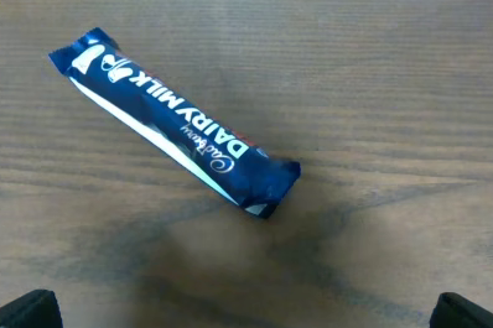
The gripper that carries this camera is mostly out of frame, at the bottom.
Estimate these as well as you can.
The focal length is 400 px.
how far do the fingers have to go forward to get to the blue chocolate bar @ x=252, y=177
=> 0.099 m
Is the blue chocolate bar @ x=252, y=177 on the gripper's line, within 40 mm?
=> Yep
